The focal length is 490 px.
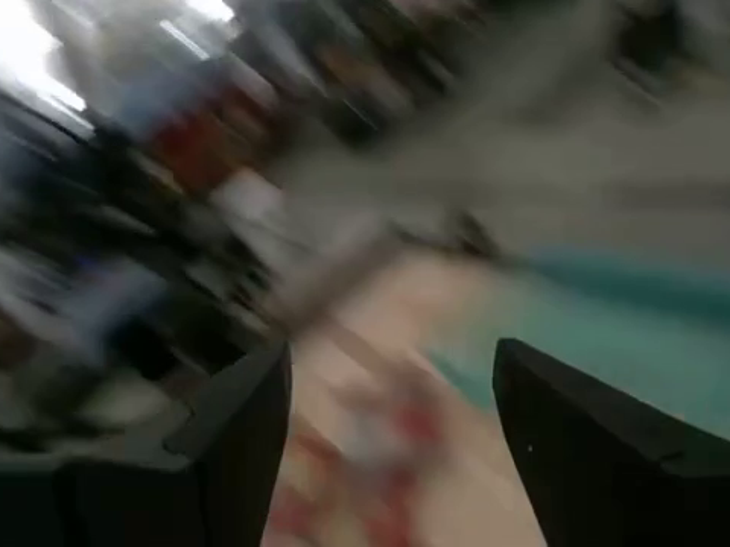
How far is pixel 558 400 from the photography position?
81mm

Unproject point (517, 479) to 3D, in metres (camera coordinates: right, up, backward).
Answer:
(0.123, -0.166, -0.401)

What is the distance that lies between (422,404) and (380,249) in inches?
14.33

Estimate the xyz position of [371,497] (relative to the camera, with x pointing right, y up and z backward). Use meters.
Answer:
(0.006, -0.207, -0.455)

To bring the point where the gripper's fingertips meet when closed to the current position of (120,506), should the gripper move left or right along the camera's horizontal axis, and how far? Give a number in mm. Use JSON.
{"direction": "left", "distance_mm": 28}

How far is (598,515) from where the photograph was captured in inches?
2.79

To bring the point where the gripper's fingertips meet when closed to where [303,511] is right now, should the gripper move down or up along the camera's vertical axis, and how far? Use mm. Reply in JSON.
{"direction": "down", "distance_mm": 211}

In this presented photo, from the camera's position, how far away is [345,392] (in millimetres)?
591

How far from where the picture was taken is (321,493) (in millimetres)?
484

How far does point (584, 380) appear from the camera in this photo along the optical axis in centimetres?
8.4

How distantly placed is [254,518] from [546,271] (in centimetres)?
54.9

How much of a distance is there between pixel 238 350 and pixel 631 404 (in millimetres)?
766

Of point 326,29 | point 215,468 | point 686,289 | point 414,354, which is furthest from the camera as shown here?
point 326,29

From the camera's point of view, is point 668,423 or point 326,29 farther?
point 326,29

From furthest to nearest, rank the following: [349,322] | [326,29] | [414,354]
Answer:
[326,29], [349,322], [414,354]

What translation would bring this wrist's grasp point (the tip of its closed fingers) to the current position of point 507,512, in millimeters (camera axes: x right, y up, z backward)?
(102, -166, -274)

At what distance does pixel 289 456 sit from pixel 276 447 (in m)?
0.49

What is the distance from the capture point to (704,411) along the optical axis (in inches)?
14.52

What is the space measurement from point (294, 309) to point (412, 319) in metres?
0.25

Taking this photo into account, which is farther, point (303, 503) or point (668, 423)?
point (303, 503)

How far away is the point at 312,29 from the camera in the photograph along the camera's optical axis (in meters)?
3.40

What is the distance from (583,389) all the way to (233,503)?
0.186 feet

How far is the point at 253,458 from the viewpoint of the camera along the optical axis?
0.256ft

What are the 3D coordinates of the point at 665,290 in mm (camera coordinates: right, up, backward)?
(276, -16, -462)

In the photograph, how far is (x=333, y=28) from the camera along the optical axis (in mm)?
3456

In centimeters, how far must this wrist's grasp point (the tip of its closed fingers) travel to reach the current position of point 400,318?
55.1
